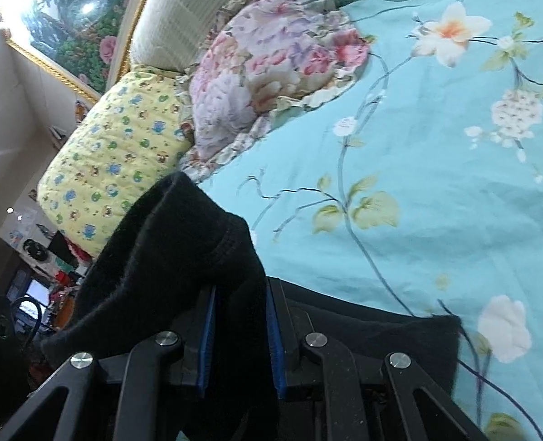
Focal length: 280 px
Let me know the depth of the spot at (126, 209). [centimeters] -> 60.0 cm.
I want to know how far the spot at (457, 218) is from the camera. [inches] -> The depth is 5.3 in.
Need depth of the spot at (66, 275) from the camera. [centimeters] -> Roughly 230.6 cm from the viewpoint.
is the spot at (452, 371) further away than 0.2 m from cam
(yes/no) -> No.
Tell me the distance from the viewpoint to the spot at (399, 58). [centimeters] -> Roughly 25.6 cm.
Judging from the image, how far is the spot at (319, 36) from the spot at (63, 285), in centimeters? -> Somewhere around 307.2 cm.
